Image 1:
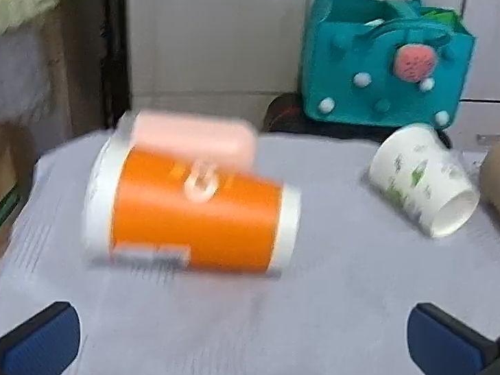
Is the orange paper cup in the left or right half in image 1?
left
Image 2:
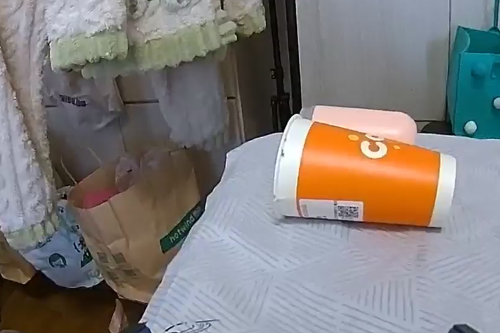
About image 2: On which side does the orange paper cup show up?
right
